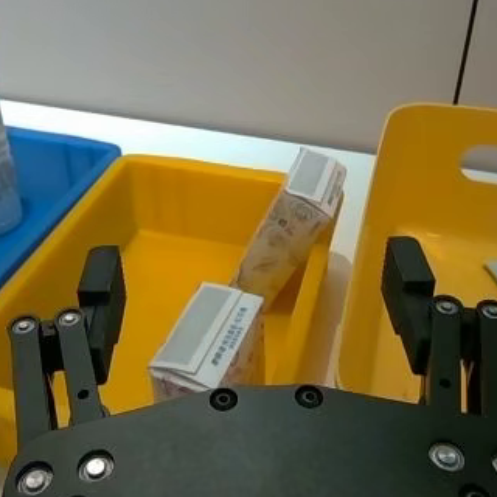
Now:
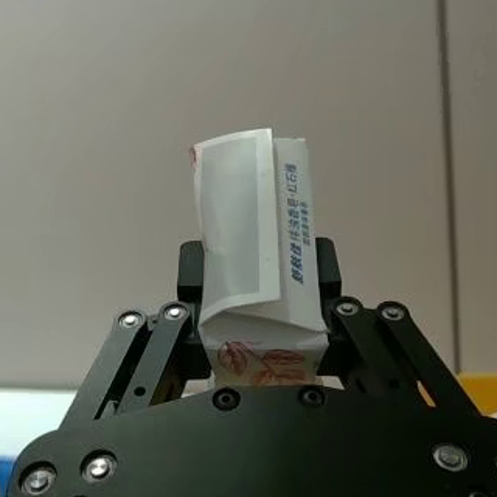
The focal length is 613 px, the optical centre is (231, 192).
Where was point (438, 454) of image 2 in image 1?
on the gripper
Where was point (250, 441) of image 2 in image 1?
on the gripper
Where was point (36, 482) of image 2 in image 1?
on the gripper
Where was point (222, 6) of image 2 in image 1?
out of view
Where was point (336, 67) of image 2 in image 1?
out of view
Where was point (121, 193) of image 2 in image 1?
out of view
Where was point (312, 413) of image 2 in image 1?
on the gripper
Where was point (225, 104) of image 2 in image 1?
out of view
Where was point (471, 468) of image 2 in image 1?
on the gripper
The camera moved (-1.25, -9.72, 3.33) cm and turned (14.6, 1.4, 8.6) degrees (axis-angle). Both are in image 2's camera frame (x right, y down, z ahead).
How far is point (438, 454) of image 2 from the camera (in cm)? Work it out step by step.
Same point in image 1: it moves with the camera, so can't triangulate
Estimated depth ≈ 10.7 cm
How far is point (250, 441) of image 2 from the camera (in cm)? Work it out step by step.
Same point in image 1: it moves with the camera, so can't triangulate
Estimated depth ≈ 11.0 cm
